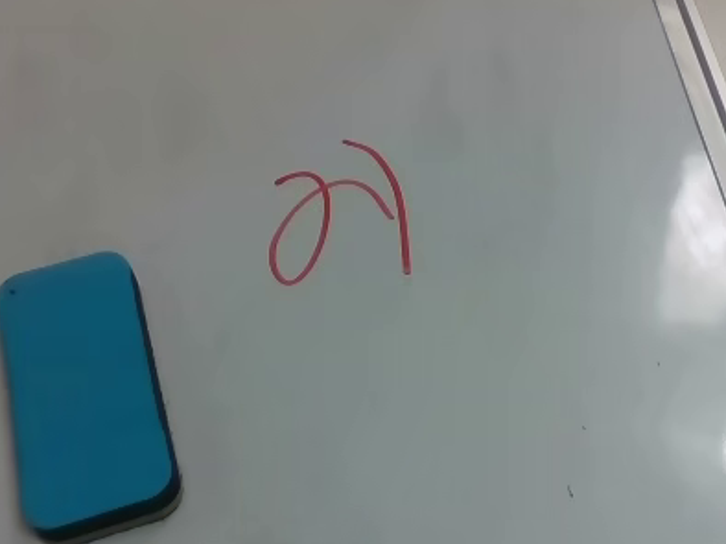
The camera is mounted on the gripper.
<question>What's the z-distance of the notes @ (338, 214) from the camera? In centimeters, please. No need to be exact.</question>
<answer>46 centimeters.</answer>
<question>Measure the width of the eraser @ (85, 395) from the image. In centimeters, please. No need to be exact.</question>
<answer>5 centimeters.</answer>
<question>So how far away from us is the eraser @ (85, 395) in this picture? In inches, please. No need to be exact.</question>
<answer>16 inches.</answer>
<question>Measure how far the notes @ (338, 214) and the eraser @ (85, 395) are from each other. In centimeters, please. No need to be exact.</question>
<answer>13 centimeters.</answer>
